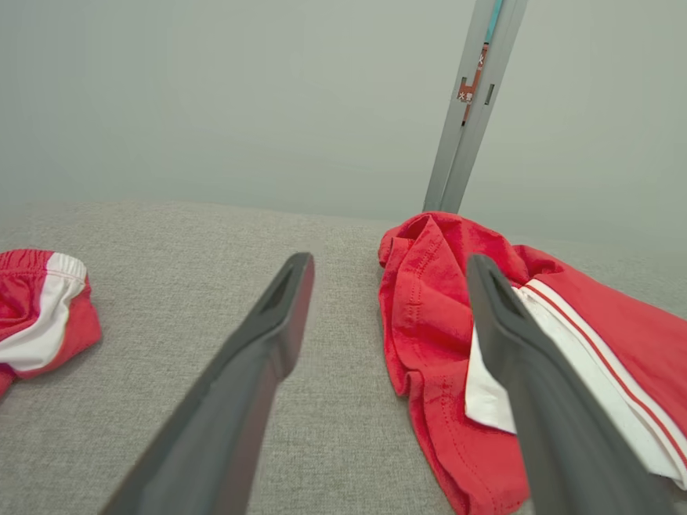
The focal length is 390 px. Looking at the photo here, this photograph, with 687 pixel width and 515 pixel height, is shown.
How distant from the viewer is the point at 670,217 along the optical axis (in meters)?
0.753

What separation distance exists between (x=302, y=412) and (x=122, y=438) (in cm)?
8.7

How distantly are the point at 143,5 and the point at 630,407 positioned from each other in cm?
72.6

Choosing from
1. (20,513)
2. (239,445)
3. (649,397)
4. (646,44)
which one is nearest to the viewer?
(239,445)

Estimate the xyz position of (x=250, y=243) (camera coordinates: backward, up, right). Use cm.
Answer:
(-34.5, 1.3, -8.2)

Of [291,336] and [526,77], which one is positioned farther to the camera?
[526,77]

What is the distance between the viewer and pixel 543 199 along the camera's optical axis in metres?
0.728

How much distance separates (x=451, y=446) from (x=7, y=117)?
0.809 m

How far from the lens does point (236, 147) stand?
26.10 inches

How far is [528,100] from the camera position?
0.627 metres

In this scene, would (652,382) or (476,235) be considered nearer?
(652,382)

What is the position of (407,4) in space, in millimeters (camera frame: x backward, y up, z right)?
(-549, 381, 96)

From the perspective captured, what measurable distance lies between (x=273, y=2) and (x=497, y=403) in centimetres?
59.8

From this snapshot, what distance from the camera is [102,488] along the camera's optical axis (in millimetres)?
173

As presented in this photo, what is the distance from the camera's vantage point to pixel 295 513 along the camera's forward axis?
0.567 feet

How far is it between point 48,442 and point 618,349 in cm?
33.2

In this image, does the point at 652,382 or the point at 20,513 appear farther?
the point at 652,382

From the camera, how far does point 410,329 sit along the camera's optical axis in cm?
24.9

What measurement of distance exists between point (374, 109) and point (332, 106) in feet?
0.228

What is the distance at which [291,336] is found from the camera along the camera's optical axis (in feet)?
0.274

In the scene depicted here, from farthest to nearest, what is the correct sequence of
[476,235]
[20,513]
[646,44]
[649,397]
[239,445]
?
[646,44] > [476,235] > [649,397] > [20,513] > [239,445]

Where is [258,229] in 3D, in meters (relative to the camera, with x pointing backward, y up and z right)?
(-0.372, 0.027, -0.080)

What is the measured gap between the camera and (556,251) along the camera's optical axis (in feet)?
1.384
